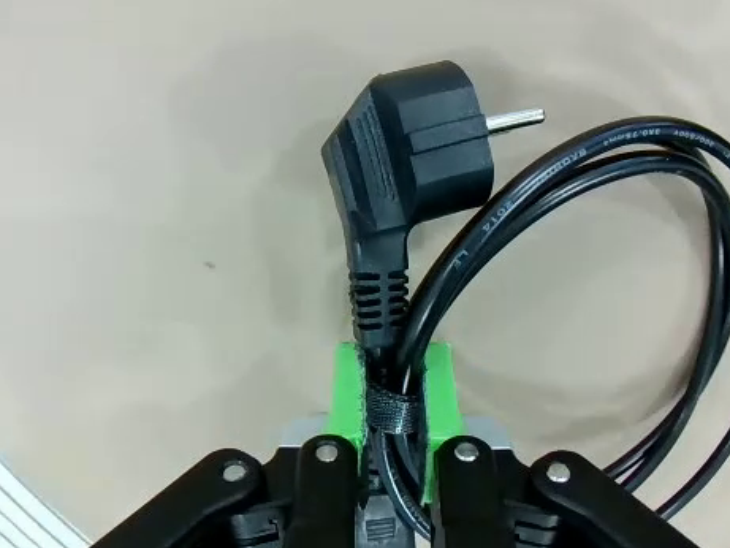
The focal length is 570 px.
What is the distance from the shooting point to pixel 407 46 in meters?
0.16

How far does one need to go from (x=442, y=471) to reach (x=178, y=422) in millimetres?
132

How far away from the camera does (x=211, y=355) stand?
192mm

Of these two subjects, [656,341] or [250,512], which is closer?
[250,512]

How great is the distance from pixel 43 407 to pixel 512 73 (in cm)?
20.9

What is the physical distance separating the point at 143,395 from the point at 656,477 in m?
0.22

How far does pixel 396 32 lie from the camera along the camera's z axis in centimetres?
15.4

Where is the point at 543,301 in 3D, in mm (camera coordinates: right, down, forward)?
(61, 9, 188)

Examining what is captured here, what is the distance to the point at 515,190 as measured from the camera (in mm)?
131

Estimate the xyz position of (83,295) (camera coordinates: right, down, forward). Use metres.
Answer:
(-0.097, 0.007, 0.181)

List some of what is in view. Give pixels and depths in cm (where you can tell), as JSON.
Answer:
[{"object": "plug", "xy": [407, 179], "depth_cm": 12.1}, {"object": "coiled cable", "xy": [574, 168]}]

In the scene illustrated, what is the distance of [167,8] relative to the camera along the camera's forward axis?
148 mm

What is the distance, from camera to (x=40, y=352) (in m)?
0.19

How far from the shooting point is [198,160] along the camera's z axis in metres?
0.17

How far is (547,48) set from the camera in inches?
6.15

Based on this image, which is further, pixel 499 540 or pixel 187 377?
pixel 187 377

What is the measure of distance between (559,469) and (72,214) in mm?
161

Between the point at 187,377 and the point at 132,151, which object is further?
the point at 187,377
